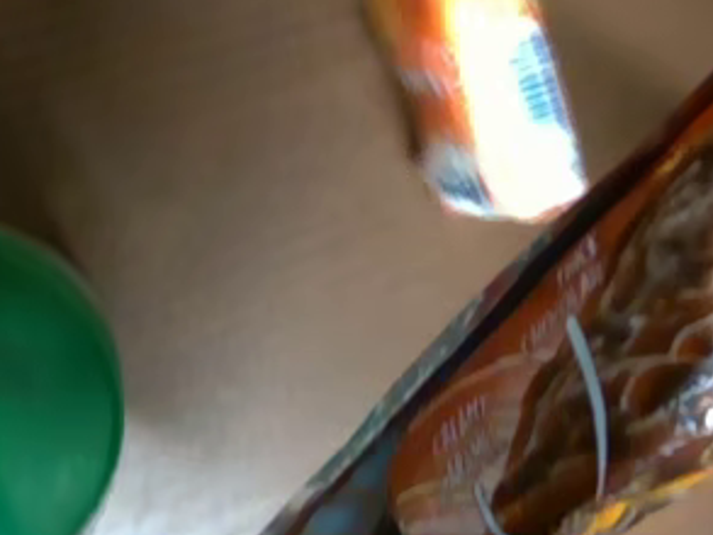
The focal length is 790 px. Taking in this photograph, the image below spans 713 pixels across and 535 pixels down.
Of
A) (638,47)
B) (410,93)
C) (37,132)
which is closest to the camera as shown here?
(37,132)

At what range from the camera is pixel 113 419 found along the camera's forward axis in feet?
0.473

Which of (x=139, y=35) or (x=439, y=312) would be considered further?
(x=439, y=312)

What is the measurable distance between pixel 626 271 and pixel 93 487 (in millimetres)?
103

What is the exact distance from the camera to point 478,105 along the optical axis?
0.196 m

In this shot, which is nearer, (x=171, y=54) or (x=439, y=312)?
(x=171, y=54)

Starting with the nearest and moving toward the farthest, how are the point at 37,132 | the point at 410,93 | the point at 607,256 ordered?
the point at 607,256, the point at 37,132, the point at 410,93

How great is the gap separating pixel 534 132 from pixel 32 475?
135 millimetres

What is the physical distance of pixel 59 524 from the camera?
14.0cm

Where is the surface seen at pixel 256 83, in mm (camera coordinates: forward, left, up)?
(230, 28, 52)

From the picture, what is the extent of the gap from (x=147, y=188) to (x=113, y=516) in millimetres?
91

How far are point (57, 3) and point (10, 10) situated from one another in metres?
0.011

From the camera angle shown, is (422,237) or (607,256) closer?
(607,256)

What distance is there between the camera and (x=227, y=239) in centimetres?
23.0

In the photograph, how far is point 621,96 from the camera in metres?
0.271

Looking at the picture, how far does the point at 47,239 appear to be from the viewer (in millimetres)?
216

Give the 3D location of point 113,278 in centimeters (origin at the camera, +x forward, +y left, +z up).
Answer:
(22.1, 6.5, -0.3)

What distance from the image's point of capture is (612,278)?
0.264 ft

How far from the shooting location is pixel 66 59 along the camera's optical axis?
0.214 metres

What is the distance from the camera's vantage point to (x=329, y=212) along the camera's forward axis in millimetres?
239

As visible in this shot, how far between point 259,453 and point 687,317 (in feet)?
0.581

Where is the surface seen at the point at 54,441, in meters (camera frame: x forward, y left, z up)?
(0.140, 0.050, -0.029)

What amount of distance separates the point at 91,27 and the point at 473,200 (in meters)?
0.111
